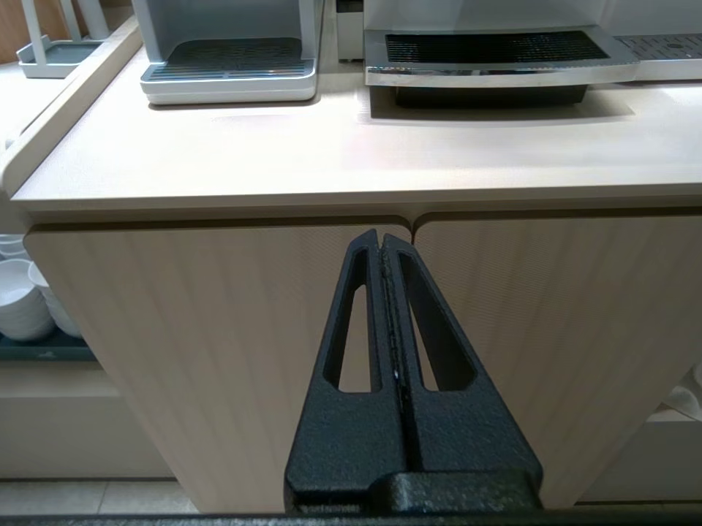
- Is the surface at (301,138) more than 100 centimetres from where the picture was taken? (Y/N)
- N
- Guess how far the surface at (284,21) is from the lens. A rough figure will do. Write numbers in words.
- Sixty-five centimetres
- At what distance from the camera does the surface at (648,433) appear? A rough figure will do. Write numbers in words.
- Eighty-three centimetres
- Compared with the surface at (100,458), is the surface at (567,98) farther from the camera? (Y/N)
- N
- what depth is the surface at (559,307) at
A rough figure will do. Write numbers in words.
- Fifty-six centimetres
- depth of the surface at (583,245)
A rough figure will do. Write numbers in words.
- Fifty centimetres
